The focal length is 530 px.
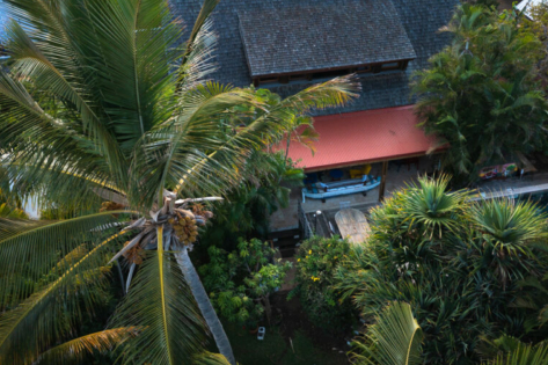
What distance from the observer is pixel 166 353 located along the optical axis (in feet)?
23.8

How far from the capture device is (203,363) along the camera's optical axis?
762 centimetres

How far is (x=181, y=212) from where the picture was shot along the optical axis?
8446mm

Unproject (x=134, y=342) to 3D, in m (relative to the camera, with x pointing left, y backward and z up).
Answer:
(1.92, -7.44, -2.21)

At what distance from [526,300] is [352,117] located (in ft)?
32.8

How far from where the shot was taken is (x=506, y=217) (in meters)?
10.1

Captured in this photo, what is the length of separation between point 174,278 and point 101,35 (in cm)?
380

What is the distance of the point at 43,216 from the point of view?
32.7 feet

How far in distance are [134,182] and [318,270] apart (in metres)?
6.51

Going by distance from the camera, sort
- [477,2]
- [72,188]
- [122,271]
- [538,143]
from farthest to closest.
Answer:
[477,2] → [538,143] → [122,271] → [72,188]

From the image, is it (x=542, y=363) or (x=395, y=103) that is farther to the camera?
(x=395, y=103)

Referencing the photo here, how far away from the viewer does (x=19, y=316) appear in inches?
304

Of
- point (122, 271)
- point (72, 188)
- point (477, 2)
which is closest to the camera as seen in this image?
point (72, 188)

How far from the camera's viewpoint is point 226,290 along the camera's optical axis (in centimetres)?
1252

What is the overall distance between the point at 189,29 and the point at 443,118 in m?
9.01

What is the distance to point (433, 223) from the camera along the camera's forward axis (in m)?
10.3

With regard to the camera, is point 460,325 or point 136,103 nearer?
point 136,103

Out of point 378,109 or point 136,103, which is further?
point 378,109

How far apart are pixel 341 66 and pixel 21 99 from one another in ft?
37.9

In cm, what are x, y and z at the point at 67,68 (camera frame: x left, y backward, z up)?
(323, -830, 179)

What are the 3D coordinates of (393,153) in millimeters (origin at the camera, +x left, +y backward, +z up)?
(-3931, -17124, 955)

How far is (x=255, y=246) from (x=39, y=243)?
629 centimetres

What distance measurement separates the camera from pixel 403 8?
1909 cm
